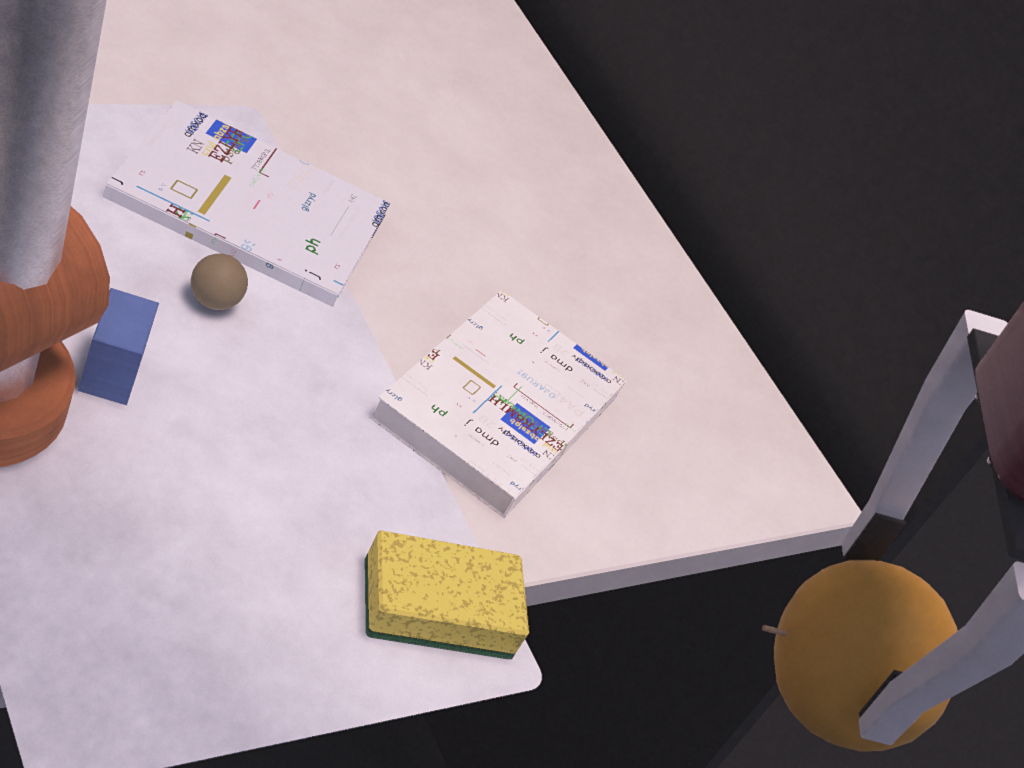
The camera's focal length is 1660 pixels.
1. Give me the depth of the sponge seen at (445,595).
a: 103 cm
b: 186 cm
c: 57 cm
a
2. How much extra distance from the camera does point (421,376) have compared with point (0,405)?
a: 107 cm
b: 58 cm
c: 31 cm
d: 17 cm
d
3. Of point (410,589) and the book seen at (498,402), which sits deeper in the scene?
a: point (410,589)
b: the book seen at (498,402)
b
4. Find the distance between point (636,257) and the camera.
a: 238 cm
b: 83 cm
c: 140 cm
d: 404 cm
c
5. Tell me the distance between the ball seen at (219,281) and the book seen at (498,402).
a: 21 cm
b: 46 cm
c: 5 cm
d: 10 cm
a
6. Tell me if the ball seen at (219,281) is beyond 50 cm from the camera.
a: No
b: Yes
b
7. How far away does point (531,413) sit from the point where this was shot?
a: 30 cm
b: 119 cm
c: 75 cm
d: 48 cm
b
8. Taking 200 cm as the threshold, is point (813,2) beyond it from the camera?
a: No
b: Yes
a
